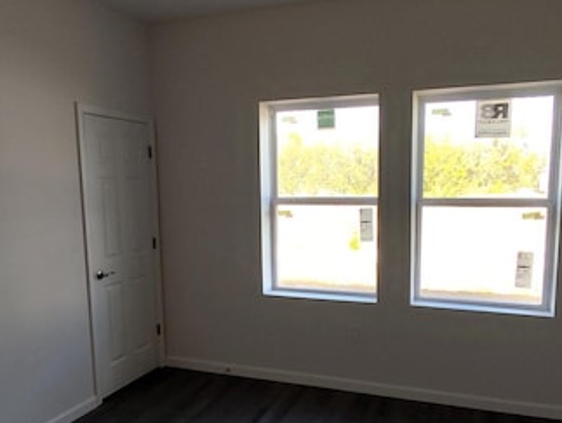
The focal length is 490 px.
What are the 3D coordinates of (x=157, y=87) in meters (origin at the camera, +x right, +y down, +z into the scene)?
(-0.97, -0.96, 3.91)

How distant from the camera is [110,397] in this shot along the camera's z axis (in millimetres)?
3426

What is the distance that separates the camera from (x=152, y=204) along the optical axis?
3908 millimetres

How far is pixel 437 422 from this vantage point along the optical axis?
3008 millimetres

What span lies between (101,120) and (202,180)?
84cm

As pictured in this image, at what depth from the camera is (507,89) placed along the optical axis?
313 centimetres

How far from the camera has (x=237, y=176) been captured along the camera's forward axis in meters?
3.73

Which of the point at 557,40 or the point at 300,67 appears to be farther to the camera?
the point at 300,67

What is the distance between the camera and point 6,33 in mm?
2757

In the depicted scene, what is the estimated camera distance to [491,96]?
125 inches

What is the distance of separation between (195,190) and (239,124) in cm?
63

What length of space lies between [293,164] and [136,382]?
2089mm

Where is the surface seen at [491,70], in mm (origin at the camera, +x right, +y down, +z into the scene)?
(1294, -851, 3070)

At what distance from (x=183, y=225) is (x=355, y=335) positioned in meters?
1.61

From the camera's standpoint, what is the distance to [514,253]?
317 cm

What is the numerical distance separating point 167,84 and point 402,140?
1868 millimetres

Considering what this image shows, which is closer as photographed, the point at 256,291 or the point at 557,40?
the point at 557,40

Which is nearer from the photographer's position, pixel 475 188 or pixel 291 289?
pixel 475 188

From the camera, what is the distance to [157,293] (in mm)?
3967

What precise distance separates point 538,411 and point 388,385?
954 mm

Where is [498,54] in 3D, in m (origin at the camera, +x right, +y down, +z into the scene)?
(1.33, -0.94, 3.06)
